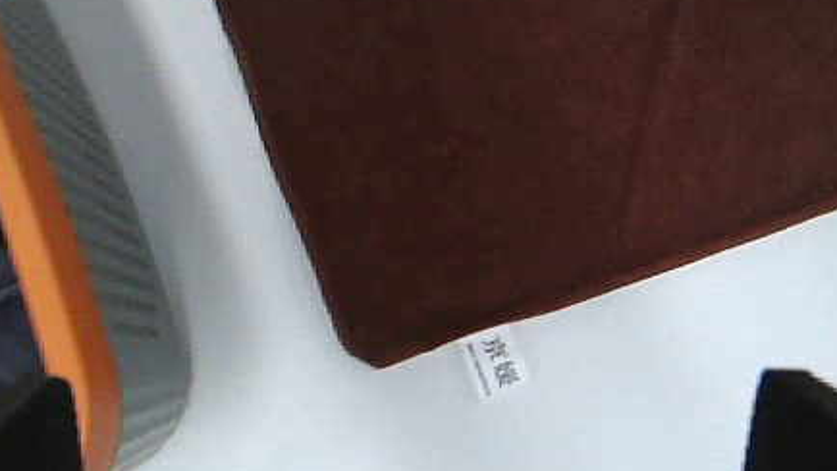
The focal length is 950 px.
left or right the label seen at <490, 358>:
Right
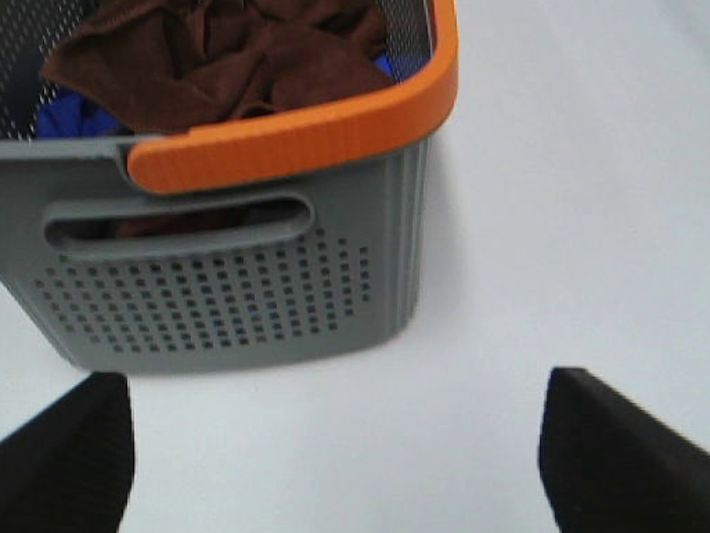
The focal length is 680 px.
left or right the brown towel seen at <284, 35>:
Left
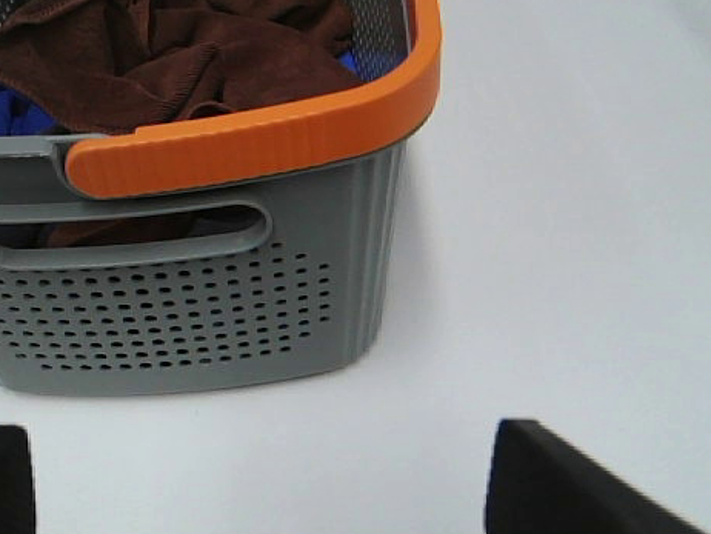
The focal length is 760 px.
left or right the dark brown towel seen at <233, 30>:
Left
